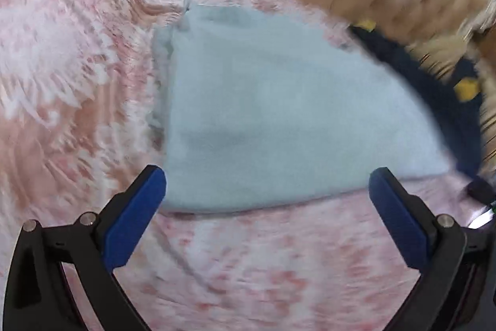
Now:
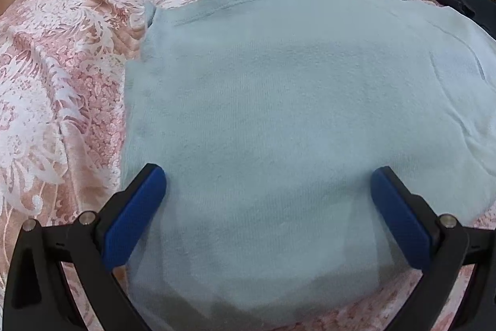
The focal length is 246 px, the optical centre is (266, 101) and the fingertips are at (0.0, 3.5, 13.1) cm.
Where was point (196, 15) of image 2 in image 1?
[216, 17]
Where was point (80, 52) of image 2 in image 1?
[107, 13]
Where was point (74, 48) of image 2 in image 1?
[101, 7]
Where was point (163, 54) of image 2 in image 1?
[188, 38]
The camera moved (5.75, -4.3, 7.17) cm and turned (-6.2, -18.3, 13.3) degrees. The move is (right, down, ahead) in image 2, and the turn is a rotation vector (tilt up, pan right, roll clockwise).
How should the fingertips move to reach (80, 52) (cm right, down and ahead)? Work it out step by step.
Same point in image 1: (107, 13)
Lens distortion: noticeable, but triangulation still works here
Without the rotation = (107, 13) rotated by (6.2, 18.3, -13.3) degrees = (182, 24)
Parallax in x = 182 - 80 = 102 px
Pixels from centre = 182 - 266 = -84 px
Depth = (focal length × move right - pixels from centre × move ahead) / parallax = (246 × 5.75 - (-84) × 7.17) / 102 = (1414.5 - (-602.28)) / 102 = 2016.78 / 102 = 19.8 cm
Right of the camera ≈ -19.4 cm
Down from the camera ≈ -5.1 cm
Offset = (right, down, depth) - fingertips = (-19.4, -5.1, 19.8) - (0.0, 3.5, 13.1) = (-19.4, -8.6, 6.7) cm
Would the fingertips close on that exact spot? no
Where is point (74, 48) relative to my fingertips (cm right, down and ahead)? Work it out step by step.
Same point in image 1: (101, 7)
Lens distortion: noticeable, but triangulation still works here
Without the rotation = (101, 7) rotated by (6.2, 18.3, -13.3) degrees = (176, 20)
Parallax in x = 176 - 74 = 102 px
Pixels from centre = 176 - 266 = -90 px
Depth = (focal length × move right - pixels from centre × move ahead) / parallax = (246 × 5.75 - (-90) × 7.17) / 102 = (1414.5 - (-645.3)) / 102 = 2059.8 / 102 = 20.2 cm
Right of the camera ≈ -20.8 cm
Down from the camera ≈ -5.8 cm
Offset = (right, down, depth) - fingertips = (-20.8, -5.8, 20.2) - (0.0, 3.5, 13.1) = (-20.8, -9.3, 7.1) cm
Would the fingertips close on that exact spot? no
